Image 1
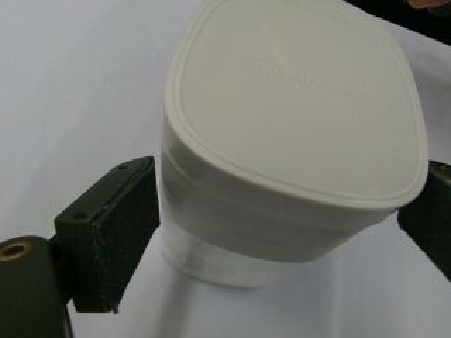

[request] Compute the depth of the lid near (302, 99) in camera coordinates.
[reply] 76 millimeters
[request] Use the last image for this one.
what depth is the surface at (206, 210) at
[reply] 78 millimeters
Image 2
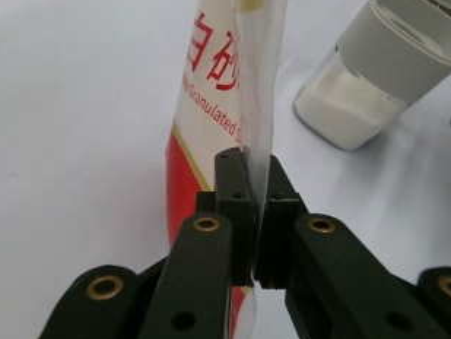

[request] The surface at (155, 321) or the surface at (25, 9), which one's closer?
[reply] The surface at (155, 321)
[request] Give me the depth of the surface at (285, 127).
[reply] 274 millimeters
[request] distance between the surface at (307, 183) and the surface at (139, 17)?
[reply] 207 millimeters
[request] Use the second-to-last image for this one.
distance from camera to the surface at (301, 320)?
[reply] 160 millimeters
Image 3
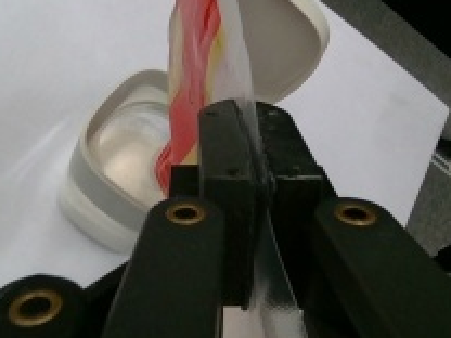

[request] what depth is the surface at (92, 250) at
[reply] 307 millimeters
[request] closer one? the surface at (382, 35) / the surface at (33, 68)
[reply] The surface at (33, 68)
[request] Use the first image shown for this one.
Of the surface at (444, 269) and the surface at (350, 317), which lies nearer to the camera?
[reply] The surface at (444, 269)
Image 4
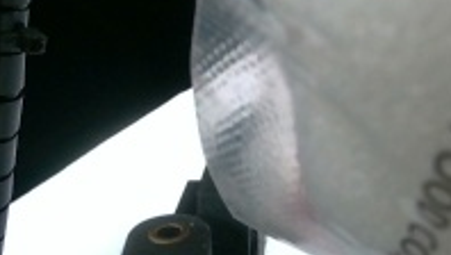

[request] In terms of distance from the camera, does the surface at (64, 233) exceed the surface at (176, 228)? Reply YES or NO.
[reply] YES
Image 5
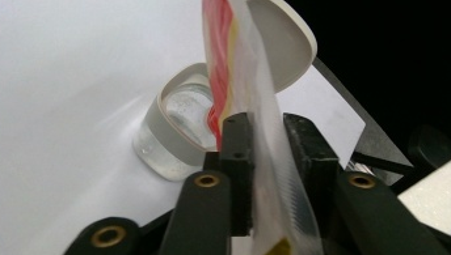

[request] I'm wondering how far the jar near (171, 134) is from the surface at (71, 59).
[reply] 164 millimeters
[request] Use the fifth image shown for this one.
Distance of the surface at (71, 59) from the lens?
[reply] 304 millimeters
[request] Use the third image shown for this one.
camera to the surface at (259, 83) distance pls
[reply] 250 millimeters
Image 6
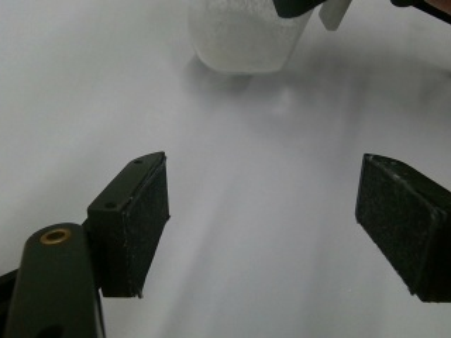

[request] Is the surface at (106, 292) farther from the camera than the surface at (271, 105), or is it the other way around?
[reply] The surface at (271, 105)
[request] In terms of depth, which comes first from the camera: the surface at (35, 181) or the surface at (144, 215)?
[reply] The surface at (144, 215)
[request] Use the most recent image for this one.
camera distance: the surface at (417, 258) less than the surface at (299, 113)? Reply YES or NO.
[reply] YES
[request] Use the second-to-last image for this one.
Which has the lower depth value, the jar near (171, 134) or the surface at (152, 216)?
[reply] The jar near (171, 134)
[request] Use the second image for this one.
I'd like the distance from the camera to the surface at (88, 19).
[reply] 258 millimeters
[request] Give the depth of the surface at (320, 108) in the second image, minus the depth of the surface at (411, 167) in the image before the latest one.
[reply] -1007 millimeters
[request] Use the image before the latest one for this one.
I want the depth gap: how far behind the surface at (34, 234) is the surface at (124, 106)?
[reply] 76 millimeters
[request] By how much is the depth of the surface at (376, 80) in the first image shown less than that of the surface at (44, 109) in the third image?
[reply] 240 millimeters
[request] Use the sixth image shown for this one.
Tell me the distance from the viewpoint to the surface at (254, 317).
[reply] 175 millimeters
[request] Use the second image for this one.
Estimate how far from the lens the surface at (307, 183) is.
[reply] 250 millimeters
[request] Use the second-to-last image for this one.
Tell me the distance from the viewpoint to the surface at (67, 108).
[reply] 284 millimeters
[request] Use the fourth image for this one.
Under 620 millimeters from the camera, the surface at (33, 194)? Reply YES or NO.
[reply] YES
